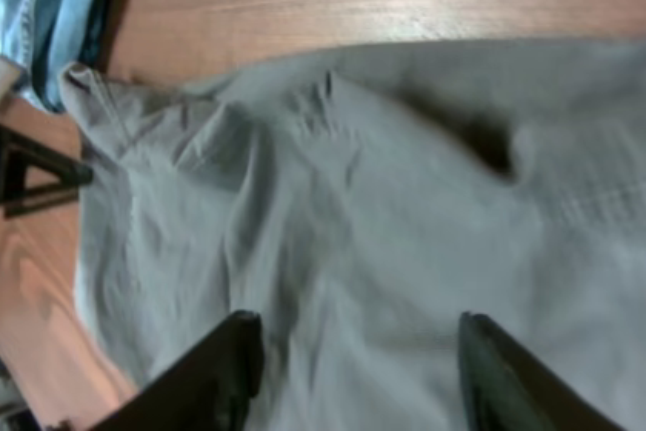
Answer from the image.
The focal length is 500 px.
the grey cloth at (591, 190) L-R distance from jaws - Right 8.0cm.
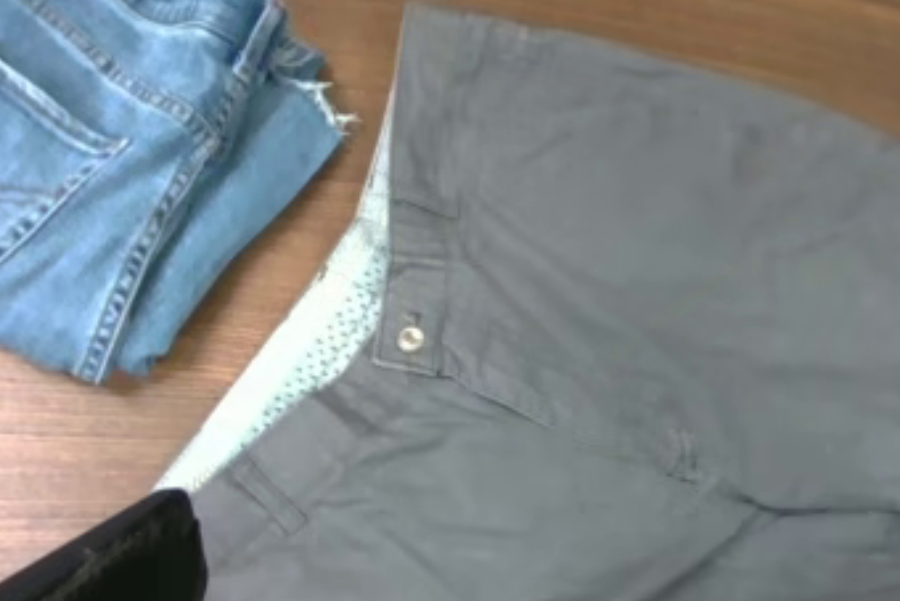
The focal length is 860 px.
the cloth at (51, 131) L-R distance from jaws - Left 26.6cm.
